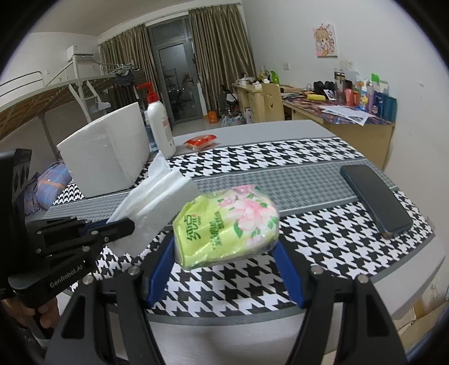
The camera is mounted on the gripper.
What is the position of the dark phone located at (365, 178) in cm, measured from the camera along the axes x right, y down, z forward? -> (24.1, -2.2, 22.1)
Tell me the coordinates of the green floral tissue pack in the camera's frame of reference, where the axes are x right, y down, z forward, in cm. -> (0.0, 2.2, 10.9)
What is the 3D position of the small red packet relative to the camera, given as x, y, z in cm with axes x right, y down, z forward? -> (-5.9, -11.8, 40.2)
